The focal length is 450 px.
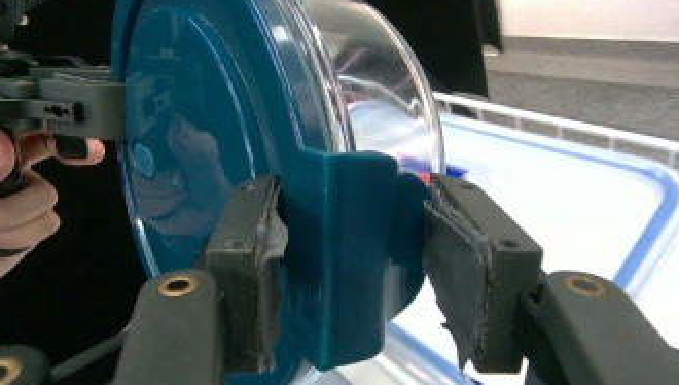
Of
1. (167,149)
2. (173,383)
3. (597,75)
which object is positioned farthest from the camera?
(597,75)

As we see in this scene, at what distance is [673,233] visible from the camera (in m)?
0.17

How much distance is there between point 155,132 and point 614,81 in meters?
1.82

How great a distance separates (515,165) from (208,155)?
150mm

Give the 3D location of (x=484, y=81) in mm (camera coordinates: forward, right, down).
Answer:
(1554, 494, -382)

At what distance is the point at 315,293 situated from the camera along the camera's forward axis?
0.09 meters

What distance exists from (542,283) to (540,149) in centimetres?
16.8

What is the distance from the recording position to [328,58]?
9.4cm

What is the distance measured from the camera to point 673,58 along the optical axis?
154.5 cm

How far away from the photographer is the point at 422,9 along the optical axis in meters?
1.49

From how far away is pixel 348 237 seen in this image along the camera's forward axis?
0.285 ft

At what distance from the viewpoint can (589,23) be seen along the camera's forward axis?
1654 mm

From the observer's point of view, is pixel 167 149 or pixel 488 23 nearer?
pixel 167 149

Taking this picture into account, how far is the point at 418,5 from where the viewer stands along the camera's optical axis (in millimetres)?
1480

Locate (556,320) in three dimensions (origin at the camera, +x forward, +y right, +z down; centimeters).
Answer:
(6.4, 3.0, 1.8)

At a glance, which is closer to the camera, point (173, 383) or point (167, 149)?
point (173, 383)

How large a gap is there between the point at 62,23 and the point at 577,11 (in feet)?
5.44

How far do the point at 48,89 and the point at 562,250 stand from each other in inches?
8.82

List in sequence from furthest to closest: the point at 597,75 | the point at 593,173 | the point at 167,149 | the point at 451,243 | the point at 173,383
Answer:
the point at 597,75 → the point at 593,173 → the point at 167,149 → the point at 451,243 → the point at 173,383

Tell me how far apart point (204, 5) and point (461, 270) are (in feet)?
0.30

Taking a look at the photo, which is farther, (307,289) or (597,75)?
(597,75)

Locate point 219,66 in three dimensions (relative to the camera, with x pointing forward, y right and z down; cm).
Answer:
(10.4, -2.9, -3.0)

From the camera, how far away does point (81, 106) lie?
18.1 cm
